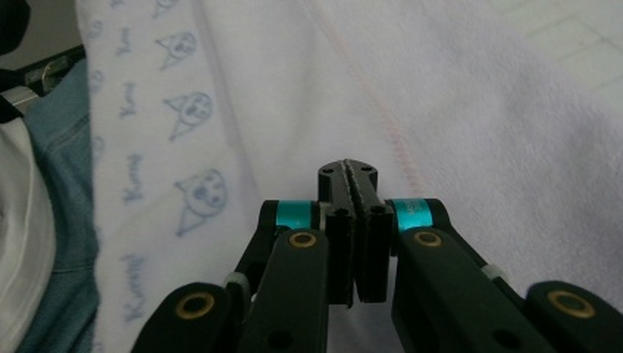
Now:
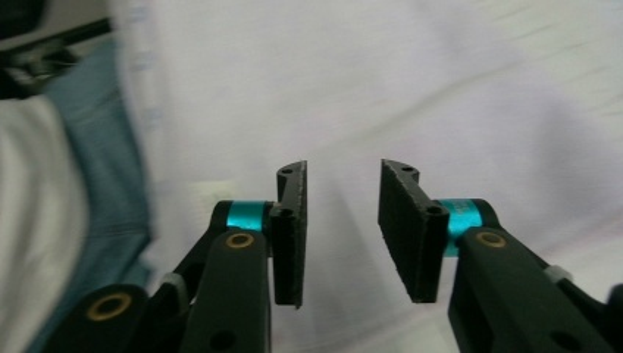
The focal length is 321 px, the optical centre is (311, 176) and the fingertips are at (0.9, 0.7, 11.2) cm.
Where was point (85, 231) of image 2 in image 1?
[50, 270]
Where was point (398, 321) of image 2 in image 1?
out of view
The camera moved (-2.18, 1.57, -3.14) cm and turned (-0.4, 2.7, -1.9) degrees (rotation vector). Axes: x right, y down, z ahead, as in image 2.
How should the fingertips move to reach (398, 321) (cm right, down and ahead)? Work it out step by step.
Same point in image 1: out of view, so can't triangulate
Estimated depth ≈ 12.6 cm
Right of the camera = (x - centre x) * depth / focal length = (398 - 311) * 12.6 / 321 = 3.4 cm
Down from the camera = (y - centre y) * depth / focal length = (321 - 176) * 12.6 / 321 = 5.7 cm
From the fingertips = (right, down, depth) - fingertips = (3.4, 5.7, 12.6) - (0.9, 0.7, 11.2) = (2.5, 5.0, 1.4) cm
Is that point where the fingertips would close? no
